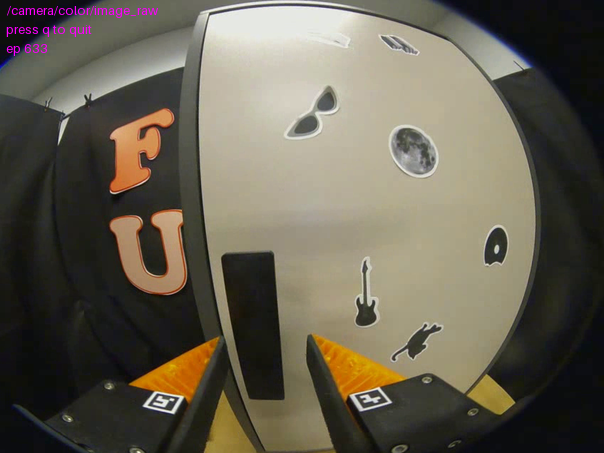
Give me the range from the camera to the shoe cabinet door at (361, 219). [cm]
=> 16.2
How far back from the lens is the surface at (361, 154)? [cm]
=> 16.0
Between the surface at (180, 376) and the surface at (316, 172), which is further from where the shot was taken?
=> surface at (316, 172)
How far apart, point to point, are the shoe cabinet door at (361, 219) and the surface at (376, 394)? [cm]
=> 12.6
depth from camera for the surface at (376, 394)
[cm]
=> 6.1
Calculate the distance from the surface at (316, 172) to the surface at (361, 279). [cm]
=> 9.2
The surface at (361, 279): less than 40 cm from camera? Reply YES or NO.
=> YES
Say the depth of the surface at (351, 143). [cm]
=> 15.9
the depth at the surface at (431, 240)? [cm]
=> 16.8
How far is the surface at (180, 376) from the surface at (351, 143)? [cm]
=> 19.2
